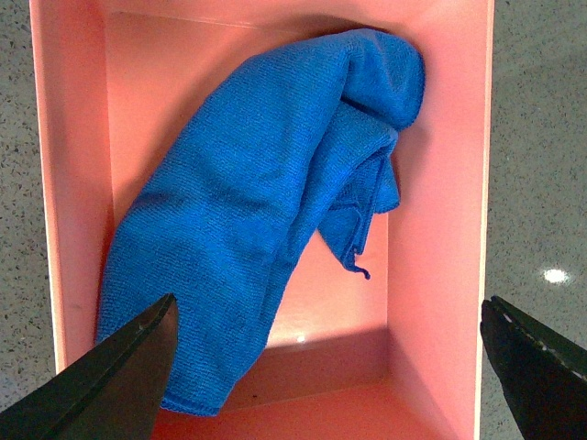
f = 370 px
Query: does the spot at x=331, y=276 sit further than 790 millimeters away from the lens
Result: No.
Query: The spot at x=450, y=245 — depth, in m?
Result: 0.256 meters.
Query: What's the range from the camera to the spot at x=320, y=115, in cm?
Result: 23.5 centimeters.
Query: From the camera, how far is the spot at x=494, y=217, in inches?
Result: 14.4 inches.
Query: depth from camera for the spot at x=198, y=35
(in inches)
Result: 10.7 inches.
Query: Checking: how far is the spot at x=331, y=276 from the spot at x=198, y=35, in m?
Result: 0.218 meters.
